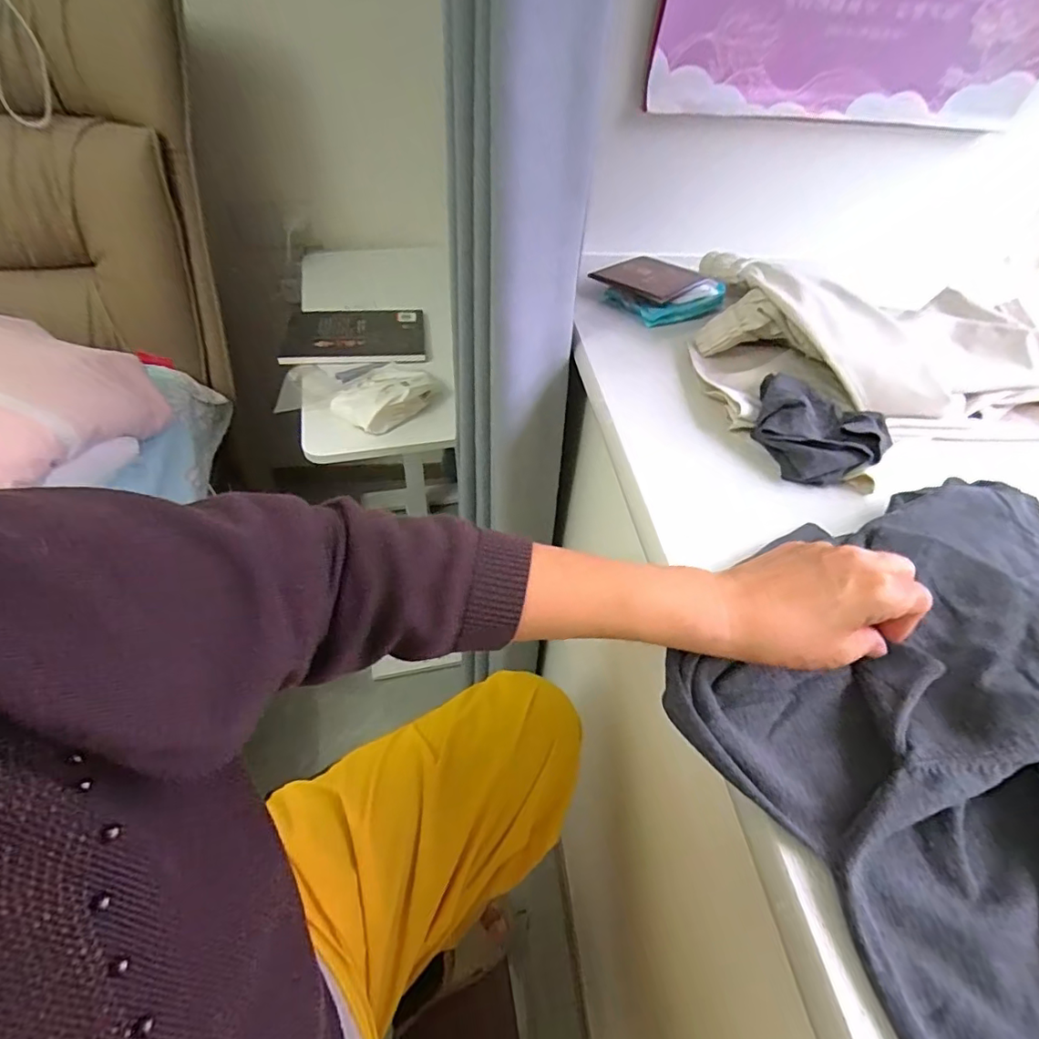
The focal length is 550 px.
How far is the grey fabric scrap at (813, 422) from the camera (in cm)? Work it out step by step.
Opposite edges: (759, 389), (890, 445)
Actual size ≈ 13.1 cm
Size in the image = √((890 - 759)² + (445 - 389)²) = 142 px
Distance = focal length × actual size / size in the image = 550 × 13.1 / 142 = 50.7 cm
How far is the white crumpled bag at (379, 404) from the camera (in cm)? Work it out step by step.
Opposite edges: (342, 420), (432, 374)
Actual size ≈ 15.4 cm
Size in the image = √((432 - 342)² + (420 - 374)²) = 101 px
Distance = focal length × actual size / size in the image = 550 × 15.4 / 101 = 83.9 cm
